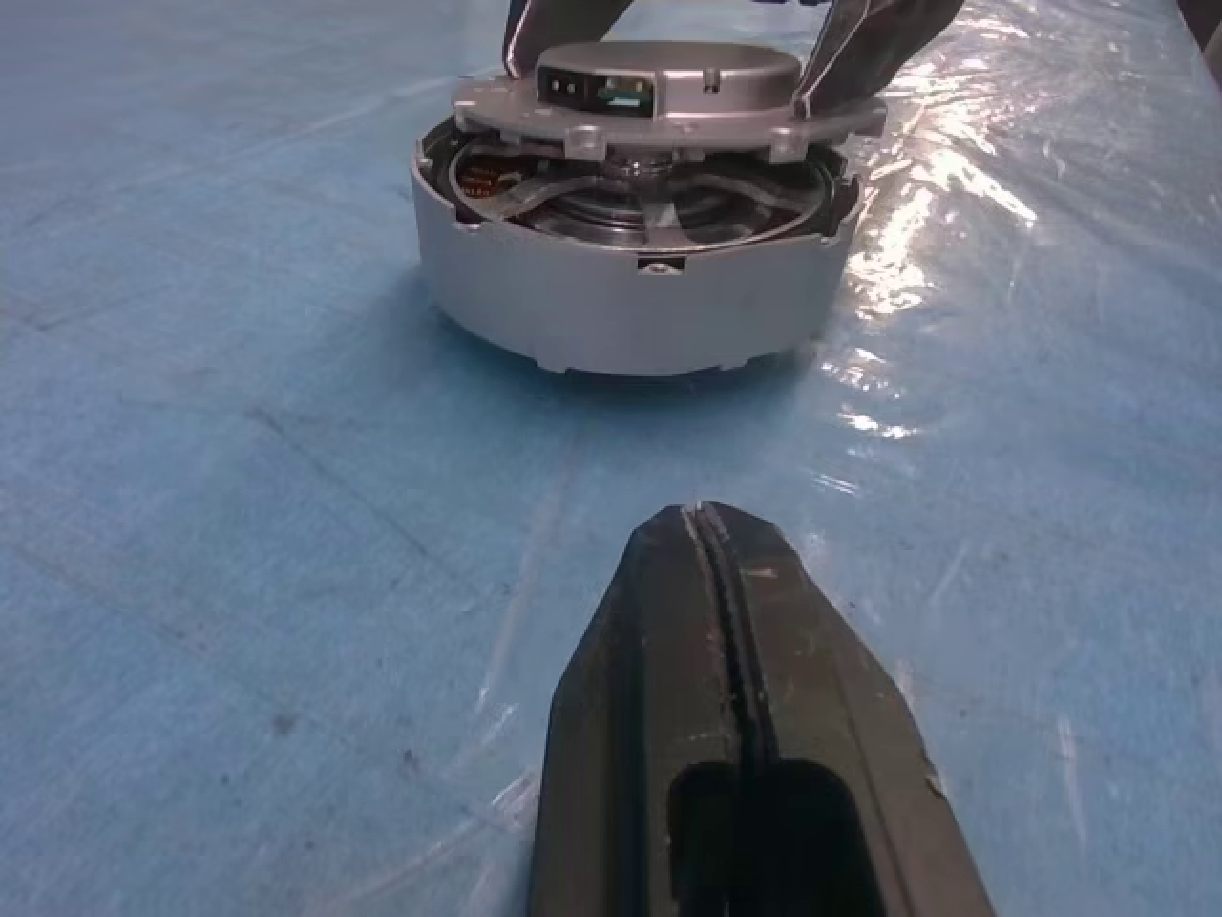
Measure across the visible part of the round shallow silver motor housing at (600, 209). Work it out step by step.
Real size ≈ 8.5 cm
Endpoints: (417, 209), (858, 209)
Size in pixels = 858 - 417 = 441 px
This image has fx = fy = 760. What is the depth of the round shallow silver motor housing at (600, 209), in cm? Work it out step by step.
Depth = focal length * real size / size in pixels = 760 * 8.5 / 441 = 14.6 cm
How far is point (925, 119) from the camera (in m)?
0.304
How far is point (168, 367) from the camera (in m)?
0.149
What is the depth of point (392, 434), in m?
0.141
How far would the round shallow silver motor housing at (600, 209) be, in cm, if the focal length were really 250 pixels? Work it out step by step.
Depth = focal length * real size / size in pixels = 250 * 8.5 / 441 = 4.8 cm
